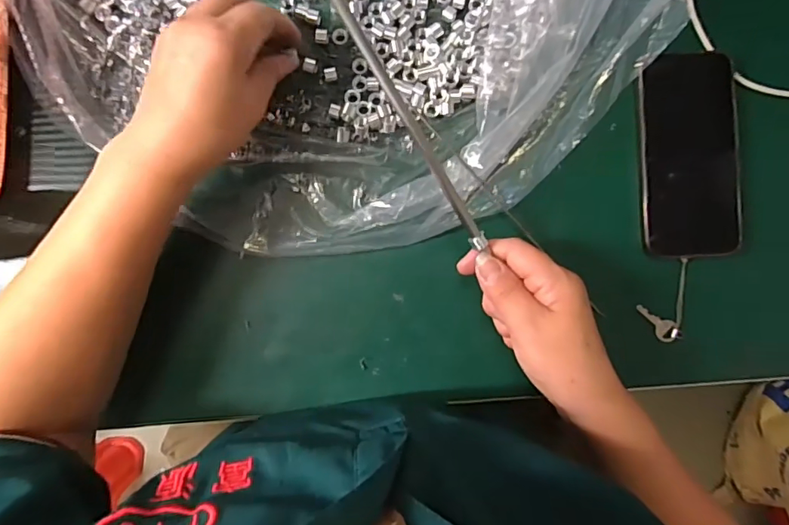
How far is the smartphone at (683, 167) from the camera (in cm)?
39.1
